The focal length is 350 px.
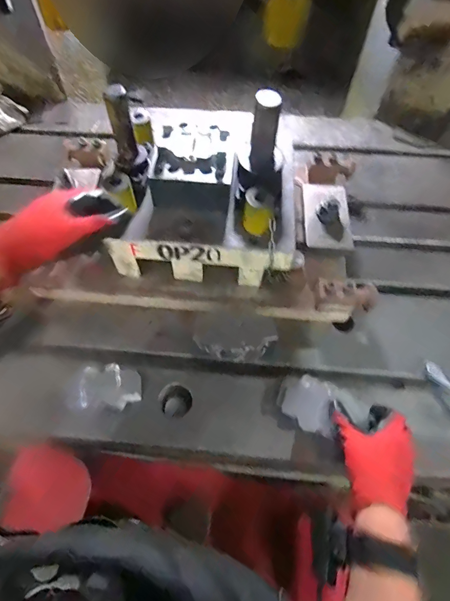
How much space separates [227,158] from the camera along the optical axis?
0.535 metres

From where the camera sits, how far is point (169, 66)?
1398 millimetres

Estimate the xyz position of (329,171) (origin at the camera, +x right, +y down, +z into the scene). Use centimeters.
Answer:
(22.3, -27.7, 75.2)

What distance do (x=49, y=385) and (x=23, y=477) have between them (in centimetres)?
15.2

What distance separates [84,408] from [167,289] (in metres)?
0.237

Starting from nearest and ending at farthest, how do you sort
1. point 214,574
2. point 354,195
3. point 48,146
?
point 214,574 → point 354,195 → point 48,146

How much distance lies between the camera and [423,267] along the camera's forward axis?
0.705 meters

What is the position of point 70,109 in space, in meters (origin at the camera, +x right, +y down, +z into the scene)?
(-0.426, -0.525, 0.941)

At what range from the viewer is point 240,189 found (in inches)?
21.67

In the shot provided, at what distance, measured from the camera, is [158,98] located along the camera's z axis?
1.439 m

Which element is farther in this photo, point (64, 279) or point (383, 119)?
point (383, 119)

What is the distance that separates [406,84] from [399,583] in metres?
1.046

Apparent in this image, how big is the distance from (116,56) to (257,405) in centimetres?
125.8

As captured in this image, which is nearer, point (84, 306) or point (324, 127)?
point (84, 306)

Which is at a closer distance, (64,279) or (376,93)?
(64,279)

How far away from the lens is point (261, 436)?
515 mm

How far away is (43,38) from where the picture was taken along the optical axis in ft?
2.814

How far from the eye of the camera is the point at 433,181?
89.0 cm

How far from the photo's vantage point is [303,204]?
2.219 ft

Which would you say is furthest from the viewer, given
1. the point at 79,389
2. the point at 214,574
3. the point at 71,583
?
the point at 79,389

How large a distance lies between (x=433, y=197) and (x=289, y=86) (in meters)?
1.193

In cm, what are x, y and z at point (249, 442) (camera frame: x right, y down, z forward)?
(3.7, 21.1, 51.4)

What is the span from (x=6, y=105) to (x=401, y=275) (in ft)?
3.355
